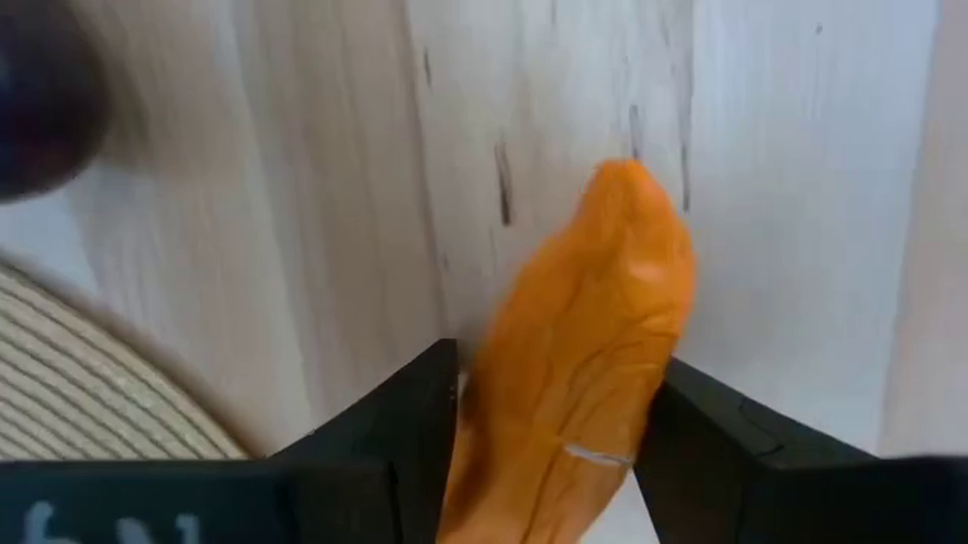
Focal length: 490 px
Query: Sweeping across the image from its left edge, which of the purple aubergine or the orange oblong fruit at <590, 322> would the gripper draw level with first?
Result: The purple aubergine.
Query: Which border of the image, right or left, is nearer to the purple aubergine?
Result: Left.
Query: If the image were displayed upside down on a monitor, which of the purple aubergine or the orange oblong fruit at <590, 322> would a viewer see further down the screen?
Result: The purple aubergine.
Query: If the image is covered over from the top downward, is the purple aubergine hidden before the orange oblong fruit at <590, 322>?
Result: Yes.
